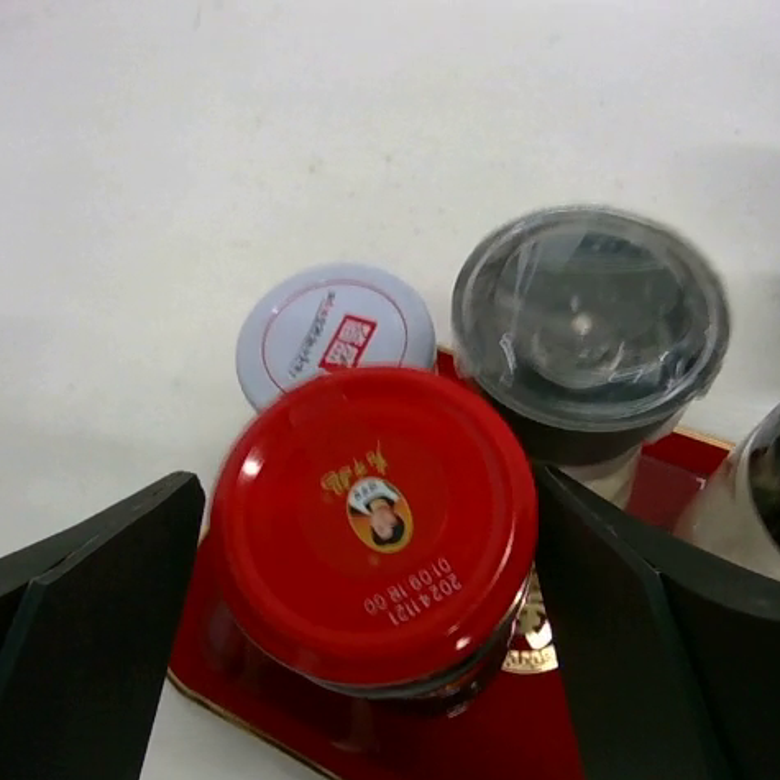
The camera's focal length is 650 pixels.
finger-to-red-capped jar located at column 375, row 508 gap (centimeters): 2.1
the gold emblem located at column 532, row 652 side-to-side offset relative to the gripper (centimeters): 6.0 to the right
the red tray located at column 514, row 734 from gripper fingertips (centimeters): 13.4
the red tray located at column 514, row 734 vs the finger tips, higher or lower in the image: lower
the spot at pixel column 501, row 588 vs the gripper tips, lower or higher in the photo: lower
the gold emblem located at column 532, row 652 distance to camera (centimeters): 23.7
